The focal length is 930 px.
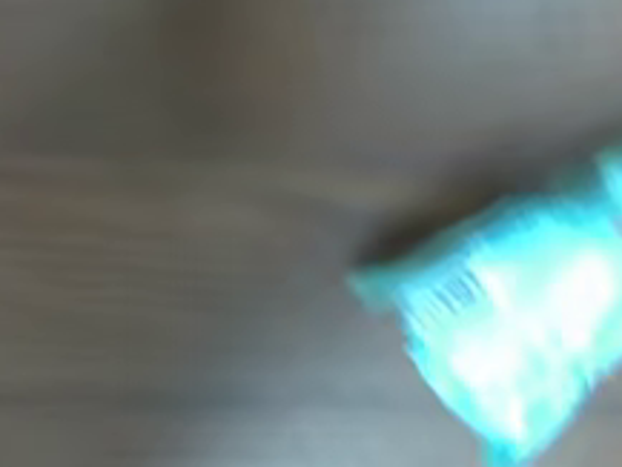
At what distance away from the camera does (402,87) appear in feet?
0.94

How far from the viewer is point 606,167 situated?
267 mm

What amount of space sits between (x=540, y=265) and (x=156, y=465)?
149 millimetres

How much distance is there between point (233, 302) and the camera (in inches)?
12.24

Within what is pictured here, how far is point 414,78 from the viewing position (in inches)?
11.24

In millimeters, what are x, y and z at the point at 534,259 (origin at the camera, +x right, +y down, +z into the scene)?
(67, 8, 274)

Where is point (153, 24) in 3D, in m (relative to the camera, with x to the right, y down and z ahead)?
(-0.045, -0.062, 0.286)

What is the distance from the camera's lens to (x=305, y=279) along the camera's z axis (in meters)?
0.31

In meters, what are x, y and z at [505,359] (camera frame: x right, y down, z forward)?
(0.061, 0.040, 0.288)

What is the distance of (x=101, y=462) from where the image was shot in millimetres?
331

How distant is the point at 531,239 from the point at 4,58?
165 mm

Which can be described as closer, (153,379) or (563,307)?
(563,307)

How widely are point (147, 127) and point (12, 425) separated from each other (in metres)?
0.11

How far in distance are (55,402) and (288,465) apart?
79 mm

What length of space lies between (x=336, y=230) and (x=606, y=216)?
86mm

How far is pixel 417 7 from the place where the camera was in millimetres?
279

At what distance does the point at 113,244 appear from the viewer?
0.31 metres

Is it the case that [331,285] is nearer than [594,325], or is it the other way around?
[594,325]

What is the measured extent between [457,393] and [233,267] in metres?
0.08

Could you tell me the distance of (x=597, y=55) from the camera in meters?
0.28
